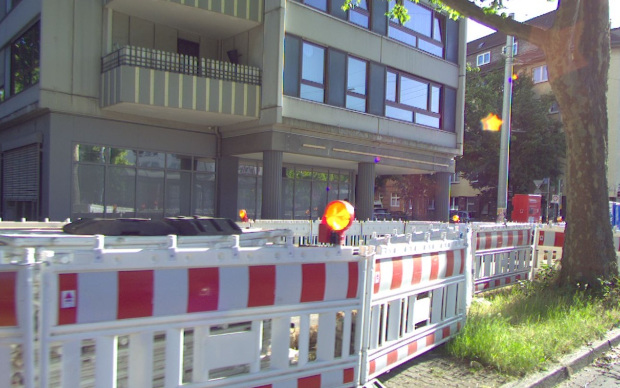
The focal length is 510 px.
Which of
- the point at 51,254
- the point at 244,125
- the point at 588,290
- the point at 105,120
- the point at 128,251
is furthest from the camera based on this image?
the point at 244,125

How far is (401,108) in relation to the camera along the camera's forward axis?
75.9 feet

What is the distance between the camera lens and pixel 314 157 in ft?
58.4

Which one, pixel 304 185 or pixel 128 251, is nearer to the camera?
pixel 128 251

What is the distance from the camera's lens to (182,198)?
629 inches

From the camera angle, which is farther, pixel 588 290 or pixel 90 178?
pixel 90 178

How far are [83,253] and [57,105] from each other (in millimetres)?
12360

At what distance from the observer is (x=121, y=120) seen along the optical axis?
14536mm

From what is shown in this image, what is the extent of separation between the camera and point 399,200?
6237cm

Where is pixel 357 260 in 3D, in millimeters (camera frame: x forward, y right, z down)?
(3475, 319, 436)

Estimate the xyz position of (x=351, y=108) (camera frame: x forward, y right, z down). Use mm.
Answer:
(17213, 1364, -2736)

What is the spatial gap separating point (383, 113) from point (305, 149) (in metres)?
4.11

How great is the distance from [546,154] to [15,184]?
37.6 meters

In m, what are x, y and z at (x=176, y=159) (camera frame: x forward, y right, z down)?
(15.79, -4.20, -1.05)

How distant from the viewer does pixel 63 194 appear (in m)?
13.4

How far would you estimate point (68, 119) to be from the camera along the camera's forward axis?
13.5 meters

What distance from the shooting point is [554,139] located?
3980cm

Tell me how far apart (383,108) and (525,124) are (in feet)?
83.5

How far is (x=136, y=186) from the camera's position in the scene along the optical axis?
14870 mm

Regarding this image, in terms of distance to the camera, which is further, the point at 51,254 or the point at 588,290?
the point at 588,290

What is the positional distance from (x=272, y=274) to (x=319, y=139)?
22.7ft

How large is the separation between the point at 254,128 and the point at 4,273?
1361 centimetres

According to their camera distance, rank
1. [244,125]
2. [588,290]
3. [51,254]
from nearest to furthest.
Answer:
[51,254] → [588,290] → [244,125]
